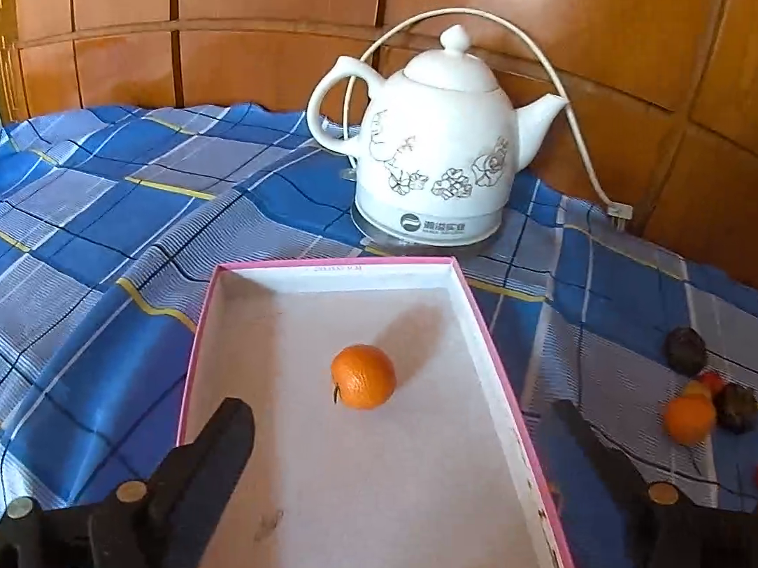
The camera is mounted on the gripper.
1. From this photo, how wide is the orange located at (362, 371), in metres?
0.035 metres
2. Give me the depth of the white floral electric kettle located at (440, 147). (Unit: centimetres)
32.7 centimetres
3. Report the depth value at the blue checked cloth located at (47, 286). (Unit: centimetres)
30.5 centimetres
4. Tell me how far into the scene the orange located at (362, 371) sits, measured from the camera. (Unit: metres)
0.240 metres
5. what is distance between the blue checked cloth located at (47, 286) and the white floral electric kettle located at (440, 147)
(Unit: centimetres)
37.6 centimetres
